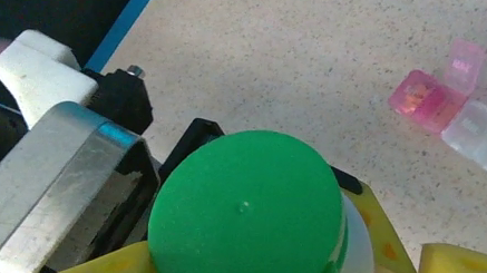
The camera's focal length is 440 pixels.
(1) how wide the pink lid at (467, 55) is?
Solution: 2.6cm
(2) What is the longest dimension of the pink lid at (467, 55)?
Solution: 3.8cm
(3) Tell me the distance from the camera to the green cap at (247, 237).
Solution: 7.9cm
(4) Please tell me the depth of the pink lid at (467, 55) as seen from the camera.
Solution: 33.2cm
